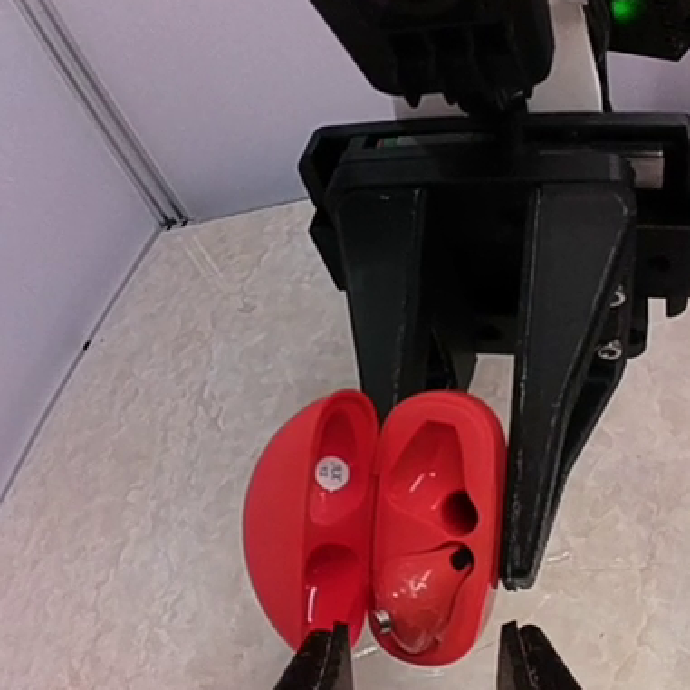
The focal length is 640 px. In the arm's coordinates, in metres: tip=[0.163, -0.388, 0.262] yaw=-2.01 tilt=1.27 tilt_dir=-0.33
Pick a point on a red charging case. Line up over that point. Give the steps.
Red charging case: at (370, 520)
Spot straight below the gripper: (432, 660)
Offset right in the picture ≈ -0.006 m
Offset up in the picture ≈ 0.022 m
Picture right, in the arm's axes = (cos(yaw), sin(yaw)) = (cos(-2.01), sin(-2.01)) = (-0.425, -0.905)
Picture up, in the arm's axes = (-sin(yaw), cos(yaw)) = (0.905, -0.425)
Move = offset right × picture right + offset up × picture up = -0.006 × (-0.425, -0.905) + 0.022 × (0.905, -0.425) = (0.022, -0.004) m
New position = tip + move = (0.163, -0.388) + (0.022, -0.004) = (0.185, -0.392) m
Length of the move = √(0.022² + (-0.004)²) = 0.022 m
Lined up already (within 0.02 m)? 0.022 ≥ 0.02, so no
